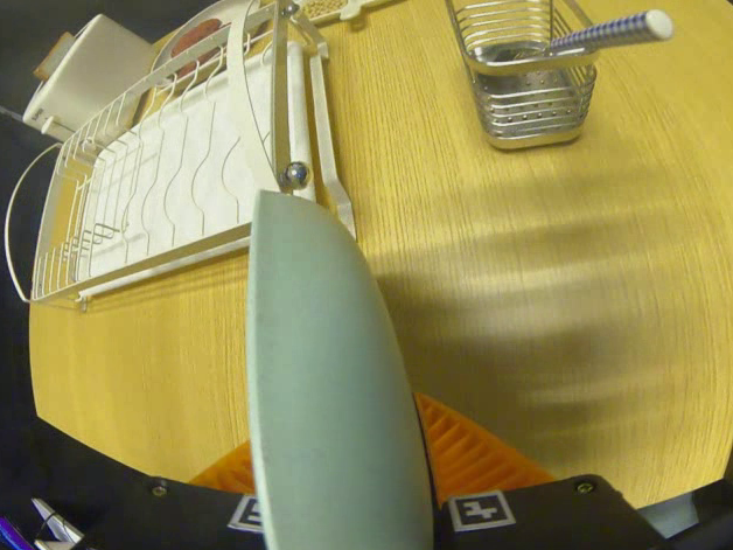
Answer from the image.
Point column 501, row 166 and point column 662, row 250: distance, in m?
0.126 meters

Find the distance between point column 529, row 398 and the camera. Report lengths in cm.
19.7 centimeters

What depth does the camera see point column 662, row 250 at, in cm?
18.1 centimeters

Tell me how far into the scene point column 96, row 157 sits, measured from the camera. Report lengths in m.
0.437 meters

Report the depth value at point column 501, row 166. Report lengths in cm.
23.8 centimeters

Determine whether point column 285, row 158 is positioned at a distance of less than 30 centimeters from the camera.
yes

